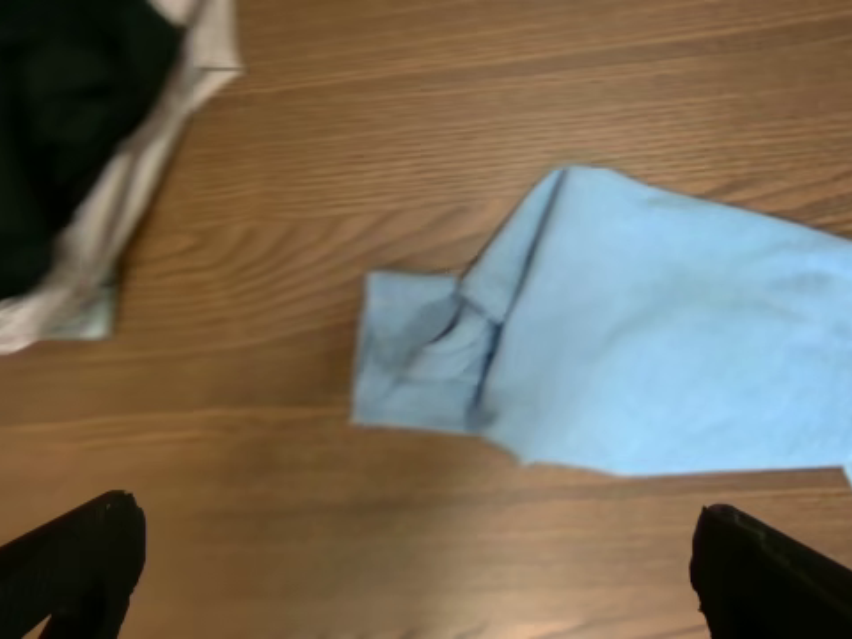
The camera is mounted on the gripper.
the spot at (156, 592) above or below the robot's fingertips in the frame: Below.
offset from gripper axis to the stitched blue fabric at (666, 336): 16 centimetres to the right, then 10 centimetres down.
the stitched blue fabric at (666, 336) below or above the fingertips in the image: Above.
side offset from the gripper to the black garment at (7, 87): 20 centimetres to the left.
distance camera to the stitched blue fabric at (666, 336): 37 centimetres.
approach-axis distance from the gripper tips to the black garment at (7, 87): 22 centimetres.
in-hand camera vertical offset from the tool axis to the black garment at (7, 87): 5 centimetres up.
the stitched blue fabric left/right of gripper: Right.
